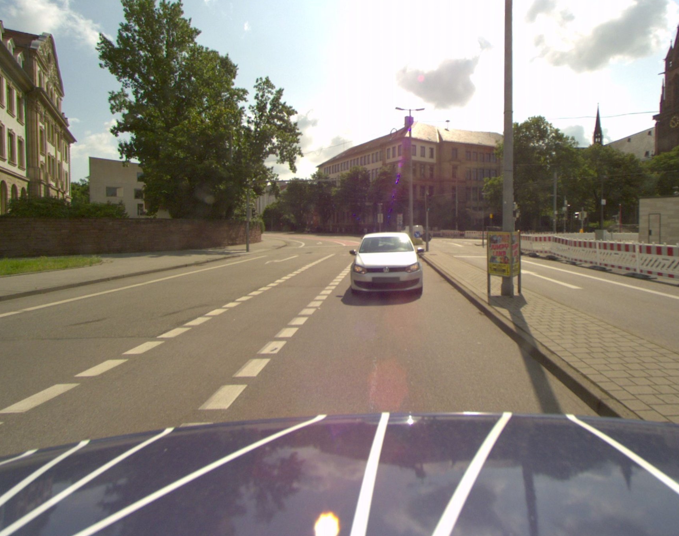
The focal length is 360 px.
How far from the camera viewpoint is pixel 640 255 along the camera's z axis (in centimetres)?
995

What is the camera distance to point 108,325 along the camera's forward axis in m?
7.55

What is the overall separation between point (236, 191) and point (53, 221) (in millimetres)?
11845

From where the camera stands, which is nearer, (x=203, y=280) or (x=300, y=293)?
(x=300, y=293)

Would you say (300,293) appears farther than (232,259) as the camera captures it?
No

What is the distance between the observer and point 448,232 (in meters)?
55.1

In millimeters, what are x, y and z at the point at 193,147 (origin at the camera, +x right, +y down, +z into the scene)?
(-11144, -9521, 29165)

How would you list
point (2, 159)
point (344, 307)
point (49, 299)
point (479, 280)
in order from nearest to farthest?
point (344, 307) → point (479, 280) → point (49, 299) → point (2, 159)

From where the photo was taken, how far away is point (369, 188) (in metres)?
74.4

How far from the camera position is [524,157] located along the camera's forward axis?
54.5 meters

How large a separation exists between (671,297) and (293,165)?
2902cm

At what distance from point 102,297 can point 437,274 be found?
379 inches

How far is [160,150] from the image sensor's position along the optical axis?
34002mm

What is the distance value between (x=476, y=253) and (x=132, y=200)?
254 ft

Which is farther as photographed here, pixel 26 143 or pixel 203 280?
pixel 26 143

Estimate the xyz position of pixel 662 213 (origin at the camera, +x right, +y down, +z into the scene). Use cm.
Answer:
(1395, -227, 1361)

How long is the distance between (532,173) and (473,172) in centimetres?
2126

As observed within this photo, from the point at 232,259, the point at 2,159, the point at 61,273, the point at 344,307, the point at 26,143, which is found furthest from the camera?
the point at 26,143

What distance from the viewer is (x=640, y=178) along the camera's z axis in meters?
51.6

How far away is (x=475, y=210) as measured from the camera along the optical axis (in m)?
75.4

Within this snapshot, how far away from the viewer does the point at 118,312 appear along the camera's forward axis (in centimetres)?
865

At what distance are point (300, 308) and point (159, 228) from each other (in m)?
22.2

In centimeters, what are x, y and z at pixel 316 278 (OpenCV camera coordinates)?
(-66, 34, 1253)
